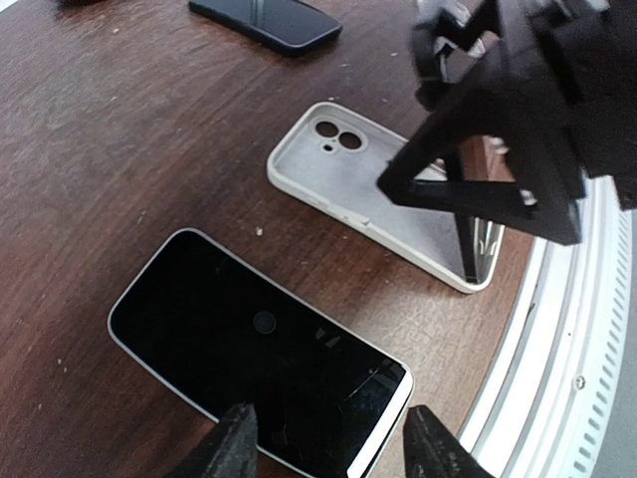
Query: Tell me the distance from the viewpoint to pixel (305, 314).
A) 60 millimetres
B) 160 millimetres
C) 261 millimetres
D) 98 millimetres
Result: B
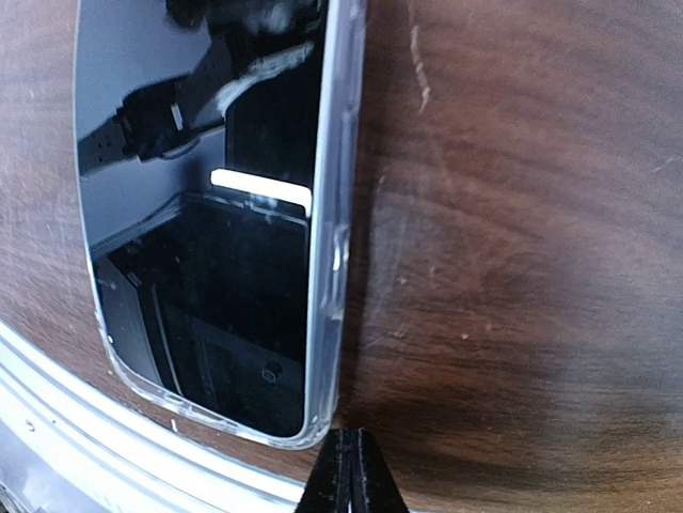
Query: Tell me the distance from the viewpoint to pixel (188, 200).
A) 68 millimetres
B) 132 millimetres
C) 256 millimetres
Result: A
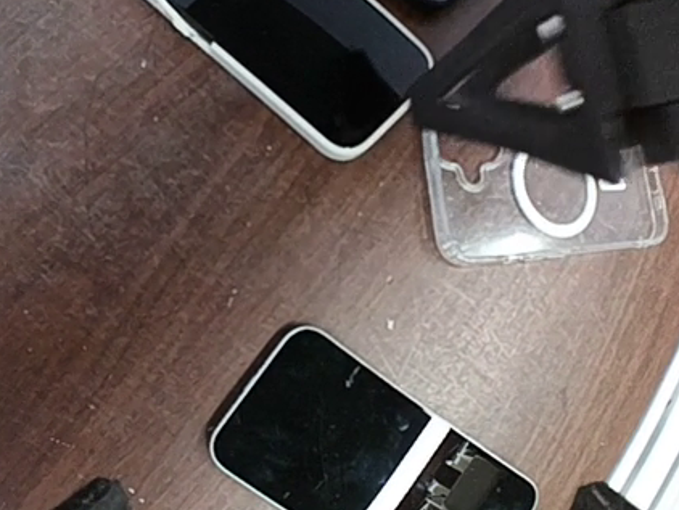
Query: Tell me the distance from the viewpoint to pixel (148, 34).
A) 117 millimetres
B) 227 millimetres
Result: B
